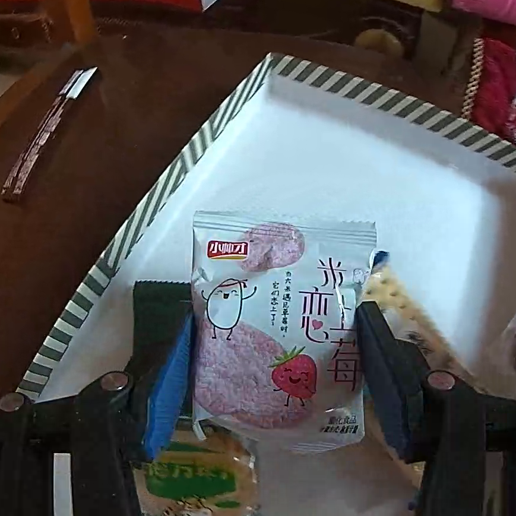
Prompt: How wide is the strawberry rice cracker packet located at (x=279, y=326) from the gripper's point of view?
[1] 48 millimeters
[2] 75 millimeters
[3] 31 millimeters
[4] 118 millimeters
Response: [1] 48 millimeters

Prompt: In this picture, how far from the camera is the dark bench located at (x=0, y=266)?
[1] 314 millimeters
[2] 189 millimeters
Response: [2] 189 millimeters

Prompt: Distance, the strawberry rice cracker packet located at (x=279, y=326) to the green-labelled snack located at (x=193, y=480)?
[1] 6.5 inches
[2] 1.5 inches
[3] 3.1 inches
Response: [3] 3.1 inches

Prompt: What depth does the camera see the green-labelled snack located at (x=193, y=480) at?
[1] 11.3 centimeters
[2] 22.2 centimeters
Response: [1] 11.3 centimeters

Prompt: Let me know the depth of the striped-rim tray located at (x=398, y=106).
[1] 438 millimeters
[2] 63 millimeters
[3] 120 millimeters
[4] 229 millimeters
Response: [4] 229 millimeters

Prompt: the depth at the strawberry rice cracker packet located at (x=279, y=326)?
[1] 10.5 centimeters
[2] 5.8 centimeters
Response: [1] 10.5 centimeters

